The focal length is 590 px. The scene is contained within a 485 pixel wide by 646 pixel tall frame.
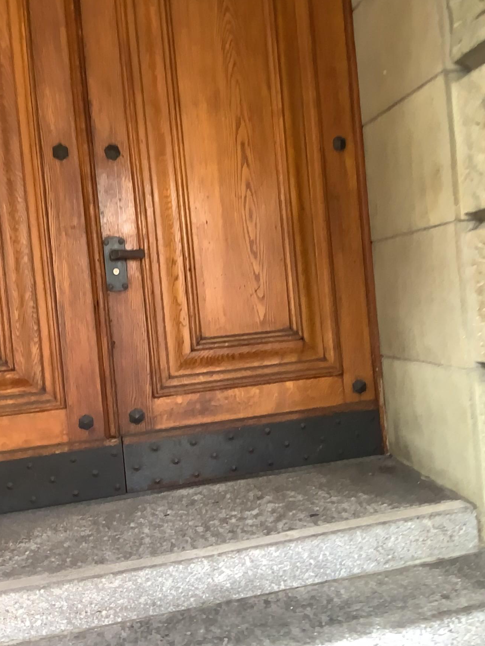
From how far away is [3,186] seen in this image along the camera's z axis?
2306mm

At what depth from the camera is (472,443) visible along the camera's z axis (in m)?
2.06

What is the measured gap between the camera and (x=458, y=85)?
1959 millimetres

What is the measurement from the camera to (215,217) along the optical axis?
2.52 m

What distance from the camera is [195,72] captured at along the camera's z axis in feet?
8.15

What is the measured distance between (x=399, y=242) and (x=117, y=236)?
3.78 ft

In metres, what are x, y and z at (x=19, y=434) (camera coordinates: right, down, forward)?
(-0.88, 0.44, 2.36)

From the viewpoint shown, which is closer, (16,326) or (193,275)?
(16,326)

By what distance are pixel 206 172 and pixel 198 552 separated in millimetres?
1495

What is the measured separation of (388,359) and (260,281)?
2.17 feet

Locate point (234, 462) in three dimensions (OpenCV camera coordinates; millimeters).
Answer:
(-33, 595, 2553)

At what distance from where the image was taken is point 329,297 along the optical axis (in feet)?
8.70

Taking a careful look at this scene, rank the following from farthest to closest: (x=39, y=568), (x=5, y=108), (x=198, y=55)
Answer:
(x=198, y=55), (x=5, y=108), (x=39, y=568)

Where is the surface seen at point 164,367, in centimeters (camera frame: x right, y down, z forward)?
(-32, 19, 249)

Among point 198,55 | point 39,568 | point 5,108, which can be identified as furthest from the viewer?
point 198,55

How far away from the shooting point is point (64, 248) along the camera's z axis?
2376mm

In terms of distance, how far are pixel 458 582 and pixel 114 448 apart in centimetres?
135

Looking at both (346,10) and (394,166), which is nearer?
(394,166)

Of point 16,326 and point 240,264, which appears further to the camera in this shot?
point 240,264

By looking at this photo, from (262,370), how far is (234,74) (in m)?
1.28

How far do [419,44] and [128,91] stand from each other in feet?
3.76

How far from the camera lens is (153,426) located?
2490 mm

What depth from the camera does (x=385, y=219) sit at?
251 centimetres
